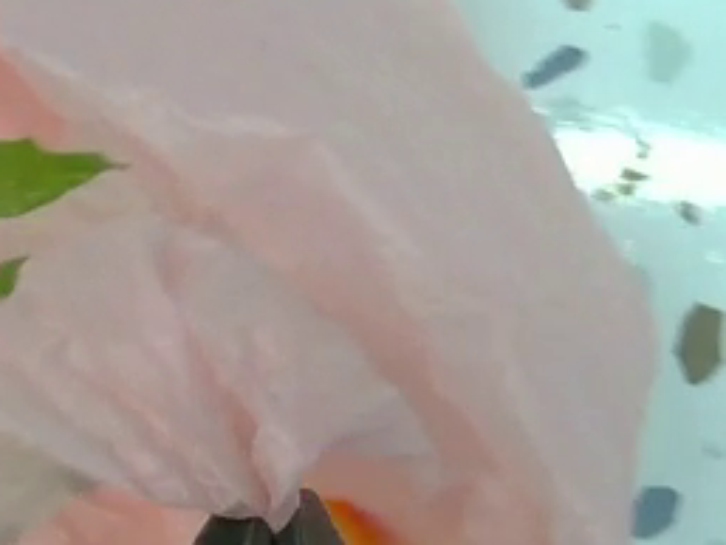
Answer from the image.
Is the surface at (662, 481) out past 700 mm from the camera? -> no
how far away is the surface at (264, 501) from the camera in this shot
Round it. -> Close to 13 cm.
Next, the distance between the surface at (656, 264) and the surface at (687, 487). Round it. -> That's roughly 6 cm.
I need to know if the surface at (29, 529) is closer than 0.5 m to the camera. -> yes
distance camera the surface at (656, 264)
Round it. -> Depth: 29 cm.
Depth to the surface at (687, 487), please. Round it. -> Close to 29 cm.
